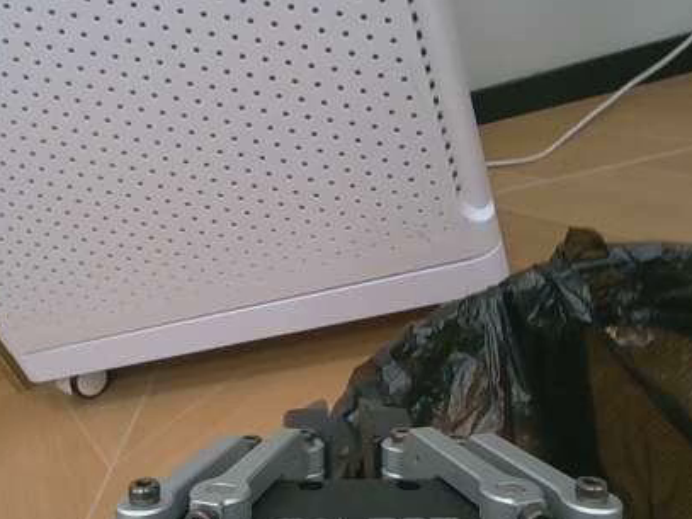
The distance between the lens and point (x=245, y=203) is 642 millimeters.
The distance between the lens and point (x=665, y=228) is 747 millimeters.
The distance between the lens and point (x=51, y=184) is 650 millimeters.
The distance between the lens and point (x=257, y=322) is 728 millimeters.
